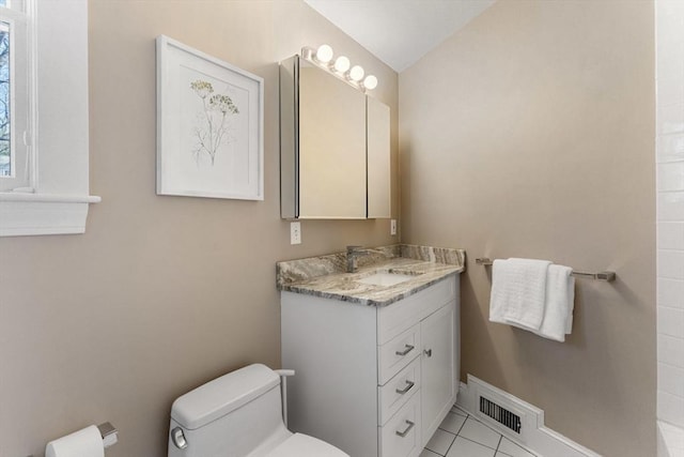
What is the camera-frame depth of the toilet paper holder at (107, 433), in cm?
94.3
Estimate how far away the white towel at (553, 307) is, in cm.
151.0
